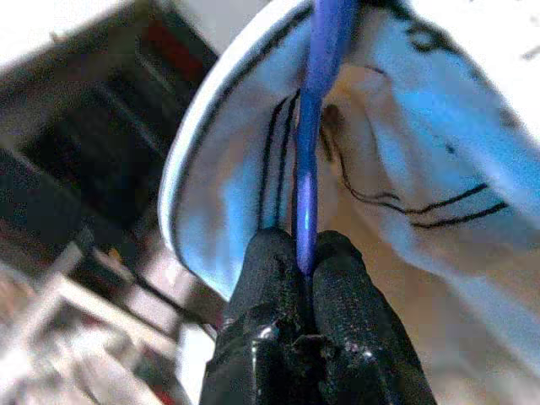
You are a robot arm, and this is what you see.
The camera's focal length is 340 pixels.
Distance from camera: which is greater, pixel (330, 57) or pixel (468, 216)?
pixel (468, 216)
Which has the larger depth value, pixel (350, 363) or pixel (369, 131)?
pixel (369, 131)
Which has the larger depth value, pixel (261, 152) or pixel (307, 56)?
pixel (261, 152)
